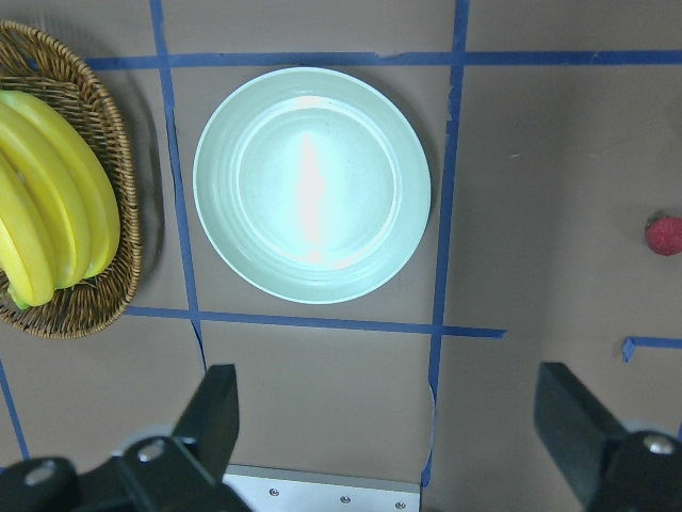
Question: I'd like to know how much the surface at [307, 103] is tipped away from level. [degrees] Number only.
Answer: 15

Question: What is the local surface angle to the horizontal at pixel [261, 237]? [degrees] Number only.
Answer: 15

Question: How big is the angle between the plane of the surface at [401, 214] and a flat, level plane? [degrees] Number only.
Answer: 17

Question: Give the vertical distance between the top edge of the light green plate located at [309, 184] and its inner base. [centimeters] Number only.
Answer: 1.7

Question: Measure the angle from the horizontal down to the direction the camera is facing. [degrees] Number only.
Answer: 67

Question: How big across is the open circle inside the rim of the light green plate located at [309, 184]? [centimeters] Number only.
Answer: 18.3

